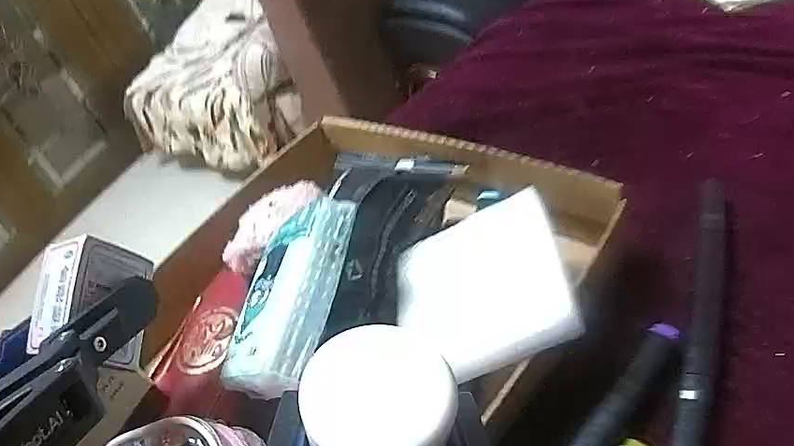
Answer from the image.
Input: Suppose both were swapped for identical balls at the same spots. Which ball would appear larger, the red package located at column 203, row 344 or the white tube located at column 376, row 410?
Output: the white tube
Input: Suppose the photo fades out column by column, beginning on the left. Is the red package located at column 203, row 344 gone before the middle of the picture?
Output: yes
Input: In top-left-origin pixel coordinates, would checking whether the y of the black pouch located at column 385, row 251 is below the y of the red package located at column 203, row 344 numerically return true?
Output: yes
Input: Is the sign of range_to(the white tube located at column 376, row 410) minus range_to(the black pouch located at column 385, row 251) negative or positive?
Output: negative
